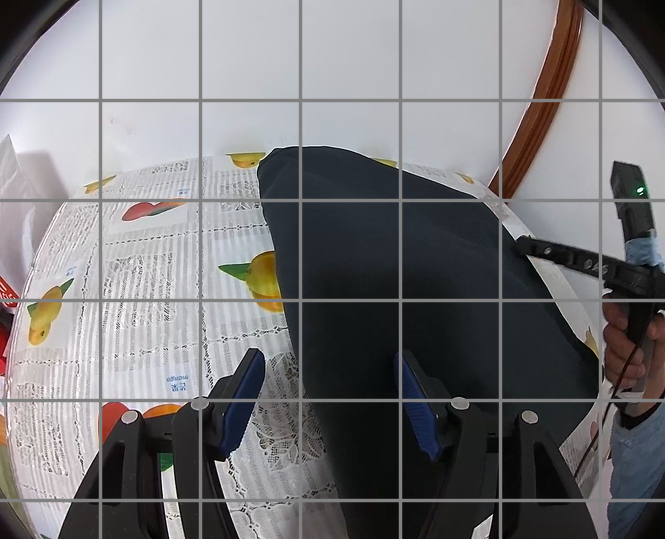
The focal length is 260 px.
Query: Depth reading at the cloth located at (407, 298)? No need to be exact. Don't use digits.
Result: Fourteen centimetres
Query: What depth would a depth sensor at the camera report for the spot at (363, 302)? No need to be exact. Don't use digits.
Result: Thirteen centimetres
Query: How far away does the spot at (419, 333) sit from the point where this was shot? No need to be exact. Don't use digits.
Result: Thirteen centimetres
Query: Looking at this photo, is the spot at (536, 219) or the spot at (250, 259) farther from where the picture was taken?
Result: The spot at (536, 219)
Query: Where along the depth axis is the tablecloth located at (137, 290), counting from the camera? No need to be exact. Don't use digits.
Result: Seventeen centimetres
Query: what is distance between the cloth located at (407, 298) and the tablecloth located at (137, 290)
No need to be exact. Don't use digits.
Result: Twenty-one centimetres
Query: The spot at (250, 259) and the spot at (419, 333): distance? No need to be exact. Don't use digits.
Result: Fifteen centimetres
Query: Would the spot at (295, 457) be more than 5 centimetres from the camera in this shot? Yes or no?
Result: Yes
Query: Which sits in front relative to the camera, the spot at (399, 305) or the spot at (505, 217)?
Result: The spot at (399, 305)
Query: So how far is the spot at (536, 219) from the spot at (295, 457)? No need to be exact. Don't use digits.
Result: Seventy centimetres
